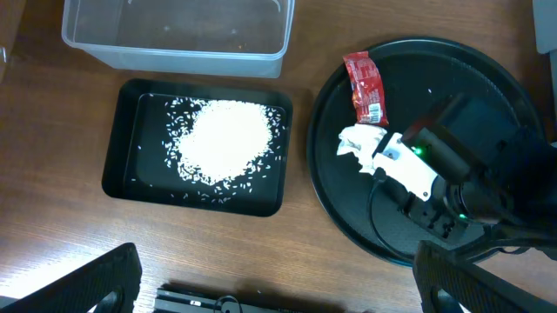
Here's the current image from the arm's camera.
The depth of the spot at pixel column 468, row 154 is 21.8 cm.
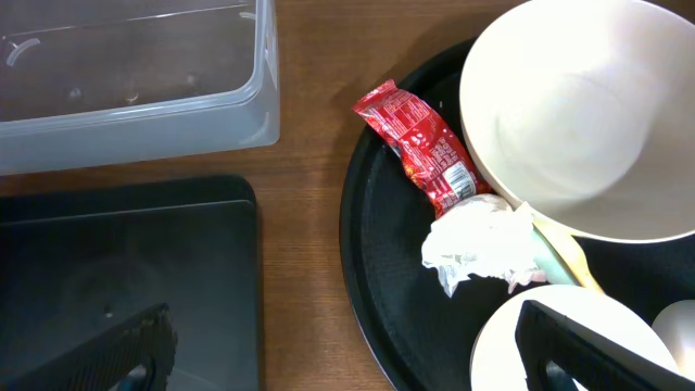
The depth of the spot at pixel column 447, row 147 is 27.1 cm.
